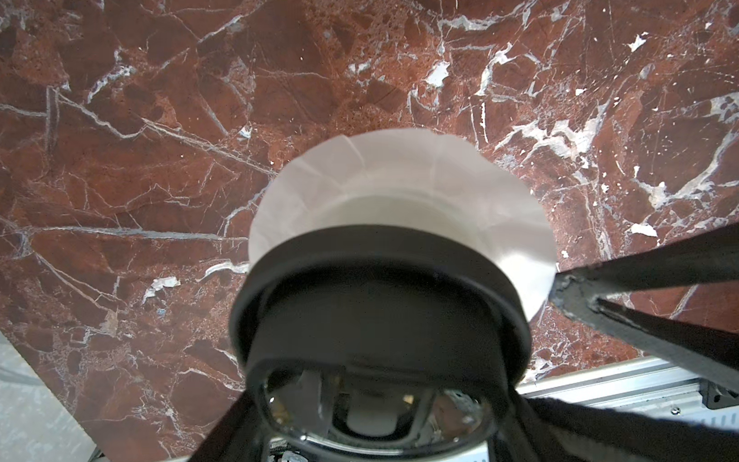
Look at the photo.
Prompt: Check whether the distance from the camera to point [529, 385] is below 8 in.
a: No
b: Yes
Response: a

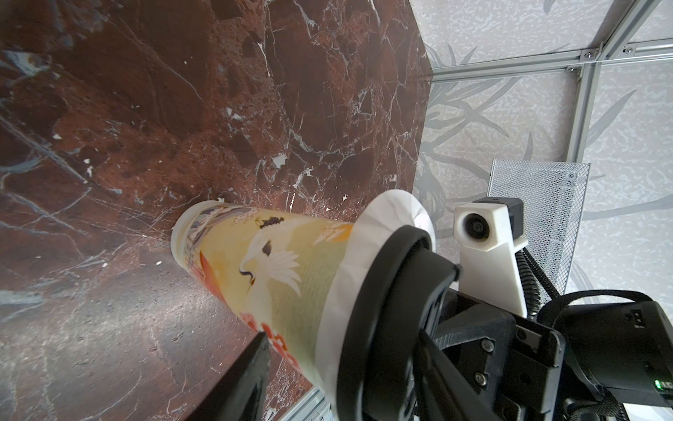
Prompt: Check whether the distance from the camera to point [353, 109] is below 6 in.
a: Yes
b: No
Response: b

